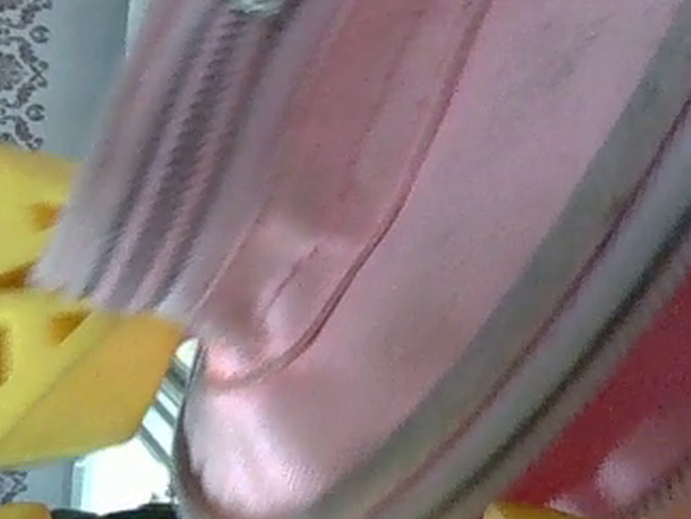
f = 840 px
Judging from the image, how far is the surface at (152, 353) from the surface at (15, 432)?
roughly 2.3cm
how far is it the surface at (197, 169) to the surface at (427, 455)
roughly 3.9cm
How far back from the lens is the surface at (20, 268)?
roughly 11.9cm
The surface at (15, 432) is further than the surface at (299, 22) by how much?
roughly 2.6cm
what is distance of the surface at (427, 455) to the camera
roughly 8.2cm
what depth is the surface at (242, 413) at
roughly 10.6cm
camera to the surface at (197, 169) distance pls
roughly 9.2cm
